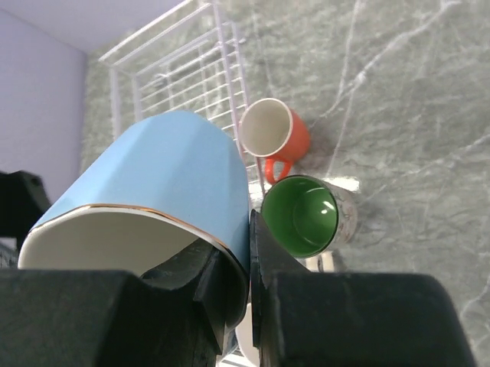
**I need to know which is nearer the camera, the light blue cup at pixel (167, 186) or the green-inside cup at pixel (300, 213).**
The light blue cup

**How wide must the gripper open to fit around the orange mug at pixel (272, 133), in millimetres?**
About 83mm

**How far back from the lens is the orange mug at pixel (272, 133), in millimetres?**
About 472mm

